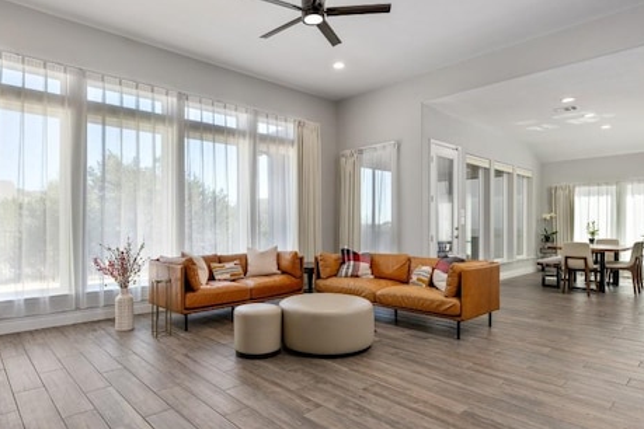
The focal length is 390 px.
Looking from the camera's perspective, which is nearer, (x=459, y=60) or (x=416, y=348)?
(x=416, y=348)

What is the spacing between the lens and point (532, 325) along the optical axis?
4.51 metres

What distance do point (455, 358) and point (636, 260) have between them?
18.3ft

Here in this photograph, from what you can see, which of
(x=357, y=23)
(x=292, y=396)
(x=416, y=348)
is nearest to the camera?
(x=292, y=396)

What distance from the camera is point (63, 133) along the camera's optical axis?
13.8 ft

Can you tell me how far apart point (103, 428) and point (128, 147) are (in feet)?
11.3

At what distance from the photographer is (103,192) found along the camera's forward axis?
174 inches

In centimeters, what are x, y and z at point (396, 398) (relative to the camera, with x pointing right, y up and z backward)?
(48, -122, -255)

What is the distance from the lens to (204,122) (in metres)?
5.38

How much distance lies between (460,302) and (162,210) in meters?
3.72

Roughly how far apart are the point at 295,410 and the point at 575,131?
28.5 ft

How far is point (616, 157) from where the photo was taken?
9.69 meters

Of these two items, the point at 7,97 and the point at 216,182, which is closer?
the point at 7,97

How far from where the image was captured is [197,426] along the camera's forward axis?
2.14 meters

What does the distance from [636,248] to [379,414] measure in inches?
275

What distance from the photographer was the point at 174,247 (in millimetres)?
4971

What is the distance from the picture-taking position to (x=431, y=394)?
2631 millimetres

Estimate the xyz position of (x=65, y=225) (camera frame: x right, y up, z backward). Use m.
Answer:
(-2.86, -0.12, -4.14)

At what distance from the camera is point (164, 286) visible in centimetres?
426

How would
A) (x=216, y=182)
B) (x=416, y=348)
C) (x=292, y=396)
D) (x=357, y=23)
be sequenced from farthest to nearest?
(x=216, y=182), (x=357, y=23), (x=416, y=348), (x=292, y=396)

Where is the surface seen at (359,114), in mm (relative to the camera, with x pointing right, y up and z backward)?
(648, 1778, -6988)

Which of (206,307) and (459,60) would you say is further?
(459,60)

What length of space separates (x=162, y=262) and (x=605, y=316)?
5.49 meters
